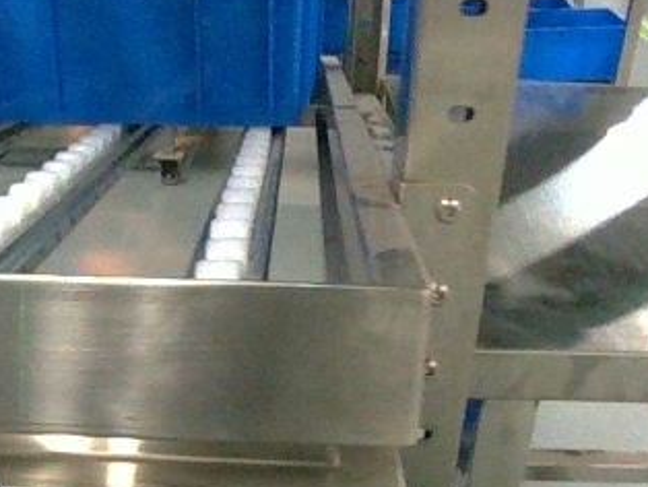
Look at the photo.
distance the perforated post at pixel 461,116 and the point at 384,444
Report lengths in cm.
17.4 centimeters.
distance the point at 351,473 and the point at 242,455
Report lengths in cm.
4.9 centimeters.
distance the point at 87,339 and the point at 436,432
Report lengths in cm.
26.0 centimeters.
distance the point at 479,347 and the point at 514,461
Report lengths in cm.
10.7 centimeters.
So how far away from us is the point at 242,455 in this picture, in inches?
13.8 inches.
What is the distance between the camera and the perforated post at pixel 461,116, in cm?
41.9 centimeters.
